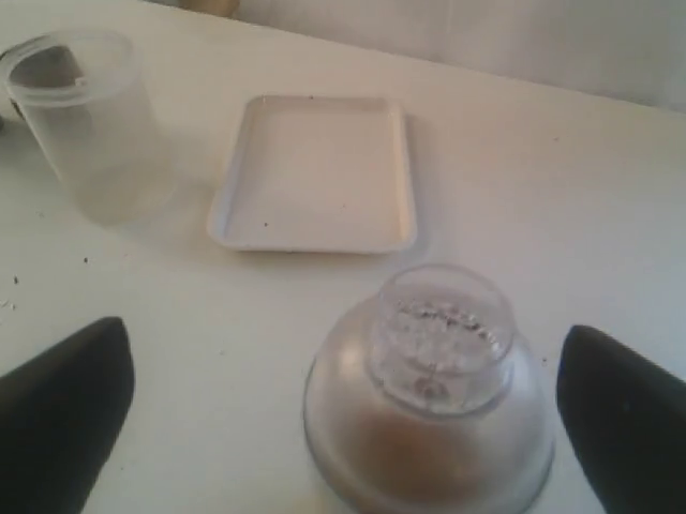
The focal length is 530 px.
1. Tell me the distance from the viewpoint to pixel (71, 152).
42.4 cm.
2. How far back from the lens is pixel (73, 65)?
43.6 cm.
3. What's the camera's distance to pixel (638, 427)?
9.3 cm.
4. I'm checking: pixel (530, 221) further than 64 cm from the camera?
Nope.
